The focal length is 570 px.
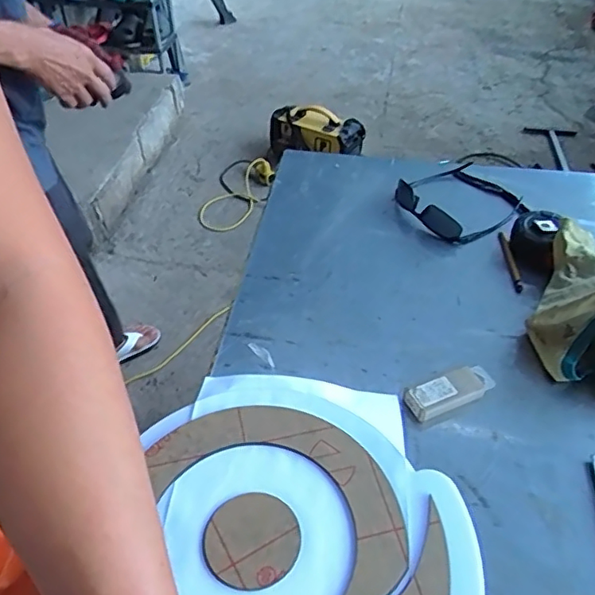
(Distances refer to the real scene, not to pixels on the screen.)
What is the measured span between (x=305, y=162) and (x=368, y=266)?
0.872 ft

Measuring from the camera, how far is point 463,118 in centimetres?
268.1

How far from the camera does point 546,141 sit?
2523 mm

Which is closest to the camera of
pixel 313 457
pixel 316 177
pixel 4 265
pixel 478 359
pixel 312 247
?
pixel 4 265

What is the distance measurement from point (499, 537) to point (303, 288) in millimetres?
355

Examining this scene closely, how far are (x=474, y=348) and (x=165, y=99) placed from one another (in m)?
2.15

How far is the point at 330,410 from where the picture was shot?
52.1cm

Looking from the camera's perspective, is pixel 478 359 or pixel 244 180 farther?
pixel 244 180

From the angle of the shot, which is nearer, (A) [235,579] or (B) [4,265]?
(B) [4,265]

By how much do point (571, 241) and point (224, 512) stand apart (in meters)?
0.55

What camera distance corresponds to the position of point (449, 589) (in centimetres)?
41.0

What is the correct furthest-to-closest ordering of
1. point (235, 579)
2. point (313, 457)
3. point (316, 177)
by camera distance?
point (316, 177) > point (313, 457) > point (235, 579)

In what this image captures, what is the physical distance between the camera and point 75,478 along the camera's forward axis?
26.2 centimetres

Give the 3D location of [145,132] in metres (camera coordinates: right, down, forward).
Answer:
(-0.587, -0.639, 2.205)

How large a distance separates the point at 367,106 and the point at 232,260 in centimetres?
117.2

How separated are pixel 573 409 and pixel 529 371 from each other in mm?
59

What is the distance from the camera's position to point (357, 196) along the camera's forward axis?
89.1 cm

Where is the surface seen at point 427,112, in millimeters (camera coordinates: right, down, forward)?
(594, -845, 2600)

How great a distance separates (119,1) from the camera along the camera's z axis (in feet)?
7.89

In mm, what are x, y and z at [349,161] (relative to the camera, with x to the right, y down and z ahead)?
(86, -225, 937)

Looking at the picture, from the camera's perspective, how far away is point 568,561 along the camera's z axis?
49.1 centimetres

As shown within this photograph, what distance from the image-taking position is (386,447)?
0.49 meters
